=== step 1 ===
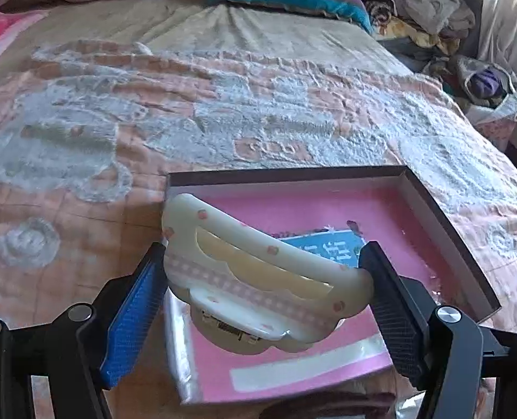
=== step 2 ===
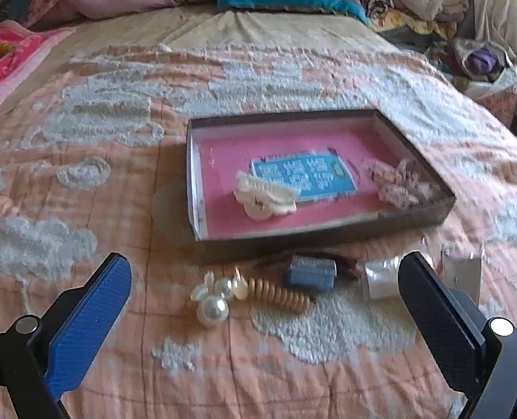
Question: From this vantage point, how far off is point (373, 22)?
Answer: 144.8 cm.

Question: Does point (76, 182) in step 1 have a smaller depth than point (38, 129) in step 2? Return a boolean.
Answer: True

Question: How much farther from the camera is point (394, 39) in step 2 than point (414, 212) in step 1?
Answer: 112.1 cm.

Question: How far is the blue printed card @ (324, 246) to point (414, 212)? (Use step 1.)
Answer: 14.5 cm.

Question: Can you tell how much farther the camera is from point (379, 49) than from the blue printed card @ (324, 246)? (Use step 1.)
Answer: 54.8 cm.

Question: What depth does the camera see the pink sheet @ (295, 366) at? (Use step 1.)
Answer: 24.5 cm.

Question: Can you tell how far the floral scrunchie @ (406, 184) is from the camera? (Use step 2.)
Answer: 37.6 cm.

